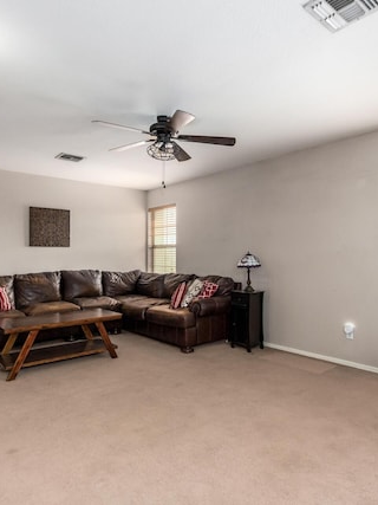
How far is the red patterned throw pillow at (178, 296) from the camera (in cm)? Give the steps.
Endpoints: (184, 281), (173, 308)
Physical span ≈ 40.9 cm
Span in pixels = sqrt((184 - 173)^2 + (308 - 281)^2) = 29 px
Focal length ≈ 370 px
Depth = focal length * physical span / span in pixels = 370 * 40.9 / 29 = 521.8 cm
